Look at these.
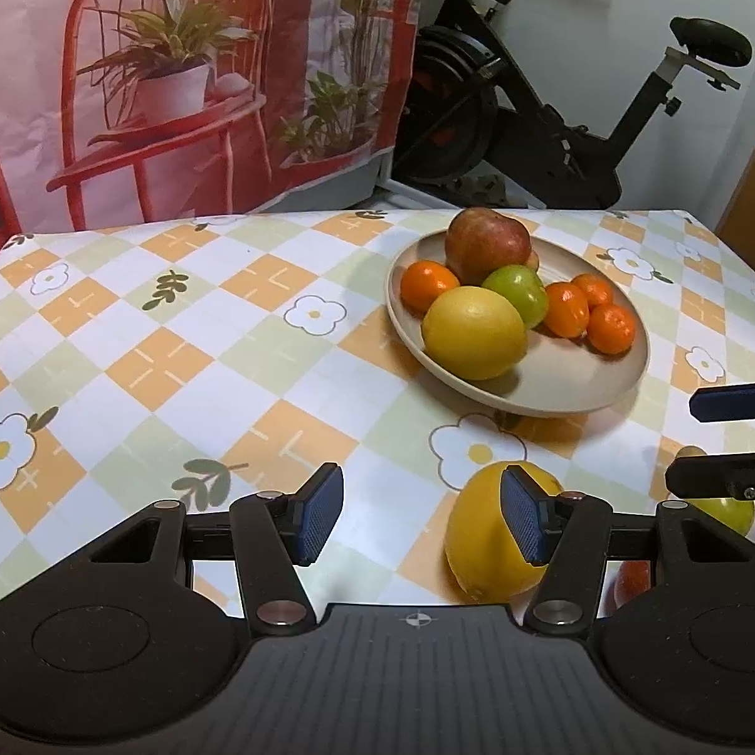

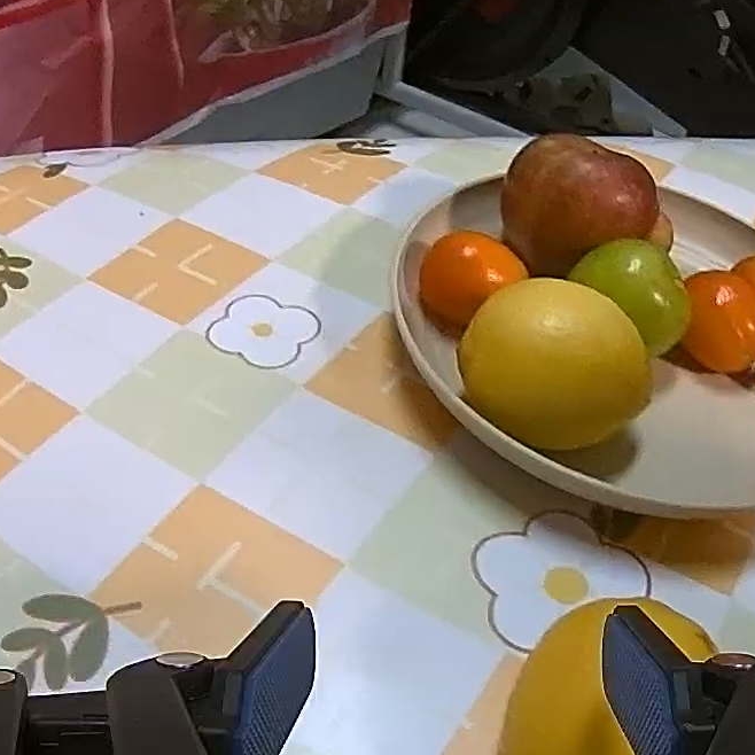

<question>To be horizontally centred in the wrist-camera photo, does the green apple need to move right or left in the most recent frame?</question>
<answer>left</answer>
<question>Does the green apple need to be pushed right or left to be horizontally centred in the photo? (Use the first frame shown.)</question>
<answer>left</answer>
